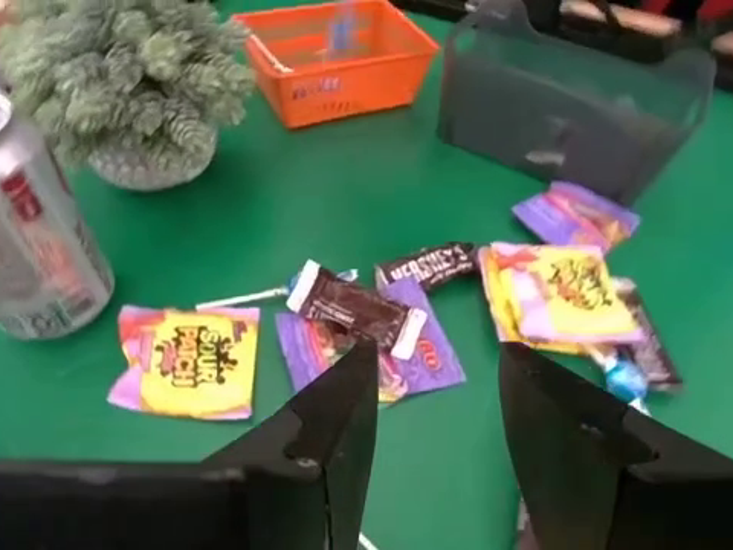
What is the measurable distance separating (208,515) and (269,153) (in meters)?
0.393

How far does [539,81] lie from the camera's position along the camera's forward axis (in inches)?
13.77

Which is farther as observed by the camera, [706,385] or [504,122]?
[504,122]

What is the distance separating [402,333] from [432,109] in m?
0.267

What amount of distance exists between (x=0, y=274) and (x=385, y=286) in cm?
20.1

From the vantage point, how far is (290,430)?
0.066 meters

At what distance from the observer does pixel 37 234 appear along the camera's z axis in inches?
9.20

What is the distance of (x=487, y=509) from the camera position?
240mm

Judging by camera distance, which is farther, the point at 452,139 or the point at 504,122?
the point at 452,139

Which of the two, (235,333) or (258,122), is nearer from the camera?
(235,333)

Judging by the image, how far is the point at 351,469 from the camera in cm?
7.3

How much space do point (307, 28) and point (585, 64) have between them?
263 millimetres

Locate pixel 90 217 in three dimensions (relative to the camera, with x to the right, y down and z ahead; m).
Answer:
(-0.193, -0.040, 0.348)

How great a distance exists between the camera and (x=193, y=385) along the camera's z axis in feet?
0.839

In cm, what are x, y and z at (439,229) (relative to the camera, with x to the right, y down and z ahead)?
(5.3, -3.3, 36.2)

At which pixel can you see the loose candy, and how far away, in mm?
[387,313], 284 mm

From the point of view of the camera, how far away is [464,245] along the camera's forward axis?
33.3cm

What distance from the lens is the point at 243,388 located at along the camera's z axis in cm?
26.2
